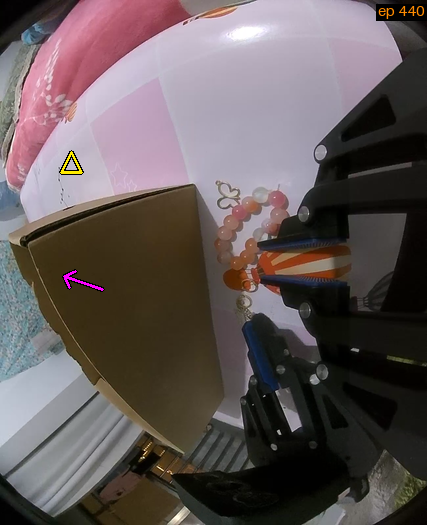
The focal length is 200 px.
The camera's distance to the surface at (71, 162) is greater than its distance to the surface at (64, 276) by 4.7 inches.
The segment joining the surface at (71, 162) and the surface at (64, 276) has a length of 8.5 inches.
